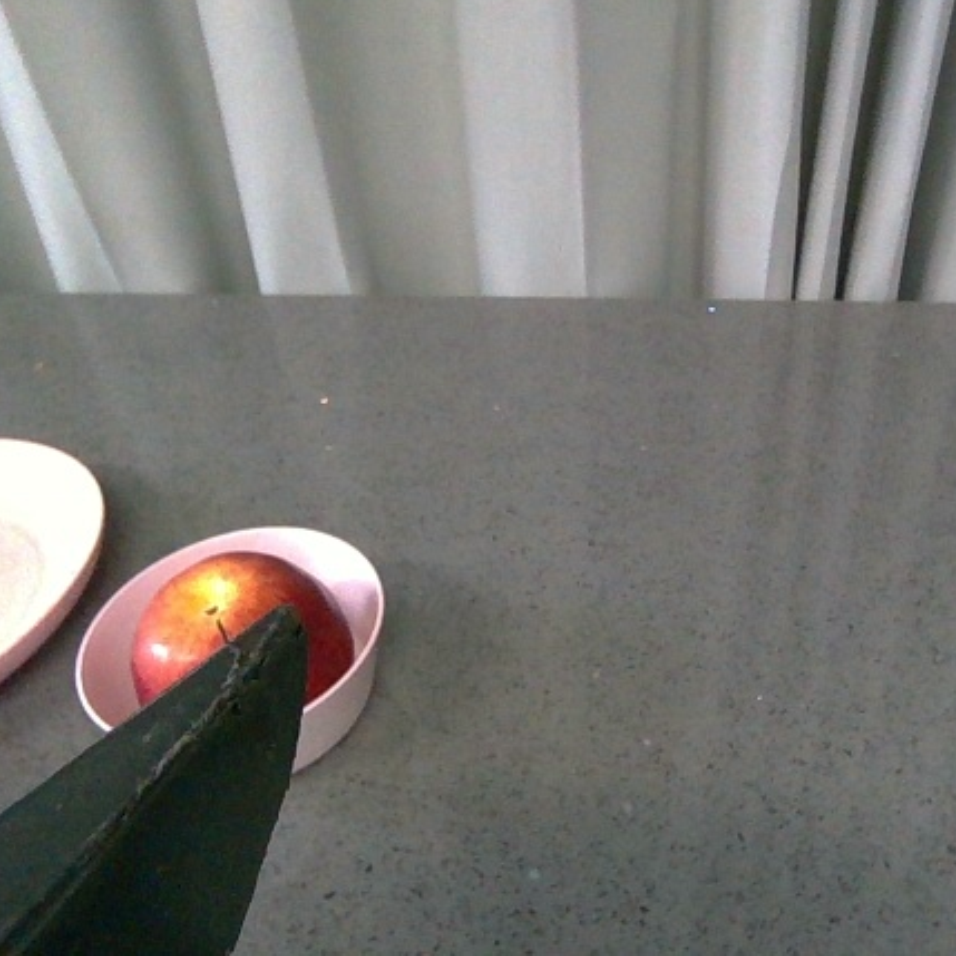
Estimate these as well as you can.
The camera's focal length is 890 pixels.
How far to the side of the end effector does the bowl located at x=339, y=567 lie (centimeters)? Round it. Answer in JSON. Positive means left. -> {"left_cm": 13}
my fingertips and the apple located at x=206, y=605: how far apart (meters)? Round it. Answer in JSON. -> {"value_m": 0.27}
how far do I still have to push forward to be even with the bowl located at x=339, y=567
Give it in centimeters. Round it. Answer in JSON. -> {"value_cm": 25}
